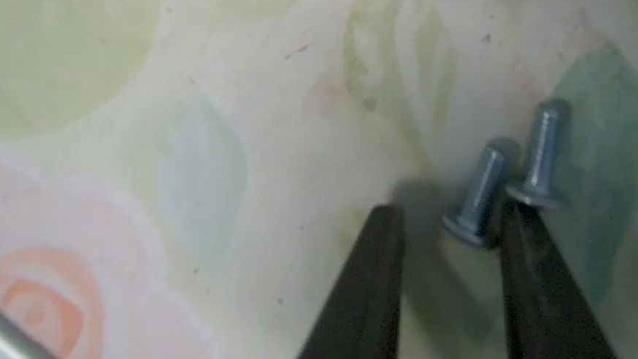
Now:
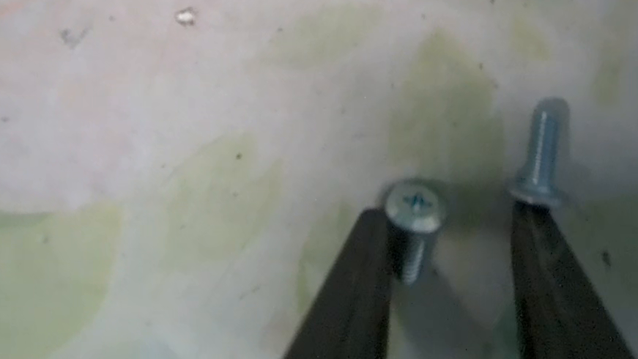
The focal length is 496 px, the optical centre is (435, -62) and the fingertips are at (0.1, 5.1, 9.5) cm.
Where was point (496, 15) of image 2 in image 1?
out of view
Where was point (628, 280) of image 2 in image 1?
out of view
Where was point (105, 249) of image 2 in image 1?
[150, 4]
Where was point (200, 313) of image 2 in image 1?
[245, 72]
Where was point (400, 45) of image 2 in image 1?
out of view
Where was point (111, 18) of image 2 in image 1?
out of view
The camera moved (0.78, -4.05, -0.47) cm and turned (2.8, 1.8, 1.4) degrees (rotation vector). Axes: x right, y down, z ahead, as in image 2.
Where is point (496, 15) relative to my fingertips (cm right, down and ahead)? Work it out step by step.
Match in image 1: out of view, so can't triangulate
Estimated depth: about 9.7 cm
Right of the camera = (x - centre x) * depth / focal length = (496 - 435) * 9.7 / 496 = 1.2 cm
Down from the camera = (y - centre y) * depth / focal length = (15 - (-62)) * 9.7 / 496 = 1.5 cm
From the fingertips = (right, down, depth) - fingertips = (1.2, 1.5, 9.7) - (0.1, 5.1, 9.5) = (1.1, -3.6, 0.2) cm
Between the fingers? no
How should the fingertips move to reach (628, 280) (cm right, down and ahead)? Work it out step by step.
Match in image 1: out of view, so can't triangulate
Estimated depth: about 9.8 cm
Right of the camera: about 3.8 cm
Down from the camera: about 6.3 cm
From the fingertips = (right, down, depth) - fingertips = (3.8, 6.3, 9.8) - (0.1, 5.1, 9.5) = (3.7, 1.2, 0.3) cm
Between the fingers? maybe
